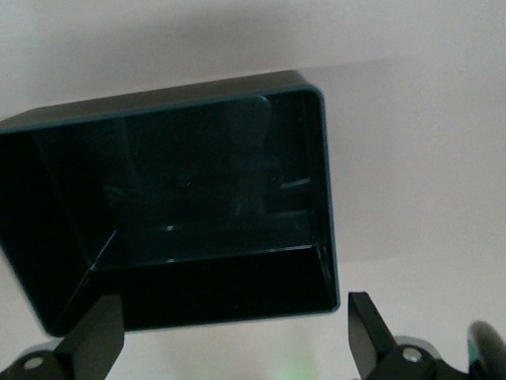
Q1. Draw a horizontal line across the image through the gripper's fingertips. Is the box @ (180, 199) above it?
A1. yes

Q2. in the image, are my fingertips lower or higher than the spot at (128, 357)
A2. higher

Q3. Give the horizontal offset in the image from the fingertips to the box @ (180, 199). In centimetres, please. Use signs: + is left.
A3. 7.9

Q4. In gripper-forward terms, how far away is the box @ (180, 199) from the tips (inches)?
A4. 11.0

